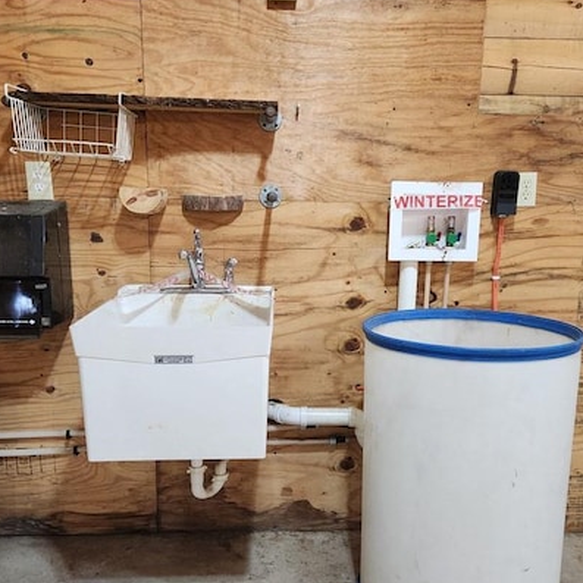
- How far is the black wall-mounted box at [8, 266] away from the wire wall basket at [71, 129]? I need it in m. Tell me briefly.
- Estimated: 0.54 metres.
- The sink basin and the wire wall basket: which one is nearer to the camera? Tell me briefly.
- The sink basin, by the look of it.
- Give the depth of the black wall-mounted box relative to the camera. I need it in m. Tell me briefly.
- About 2.08 metres from the camera.
- Tell me if the chrome faucet at [200, 269] is beyond 1 metre from the camera. (yes/no)
- yes
